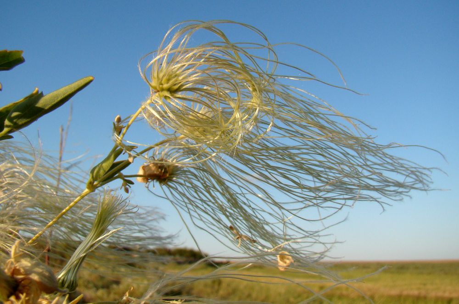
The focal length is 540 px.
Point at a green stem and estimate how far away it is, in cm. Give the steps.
Position in the image: (60, 215)
Edges: (27, 244), (90, 190)
Size in the image = √((90 - 27)² + (244 - 190)²) = 83 px
Real size ≈ 2.0 cm
Depth = focal length × real size / size in the image = 540 × 2.0 / 83 = 13.0 cm
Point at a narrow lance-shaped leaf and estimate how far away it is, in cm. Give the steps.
Position in the image: (103, 166)
Edges: (86, 187), (120, 148)
Size in the image = √((120 - 86)² + (187 - 148)²) = 52 px
Real size ≈ 1.3 cm
Depth = focal length × real size / size in the image = 540 × 1.3 / 52 = 13.5 cm
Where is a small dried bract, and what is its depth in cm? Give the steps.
Position in the image: (155, 172)
Edges: (137, 174), (172, 171)
Size in the image = √((172 - 137)² + (174 - 171)²) = 35 px
Real size ≈ 1.2 cm
Depth = focal length × real size / size in the image = 540 × 1.2 / 35 = 18.5 cm
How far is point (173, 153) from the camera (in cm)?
18.7
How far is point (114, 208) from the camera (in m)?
0.128
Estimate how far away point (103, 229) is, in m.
0.127
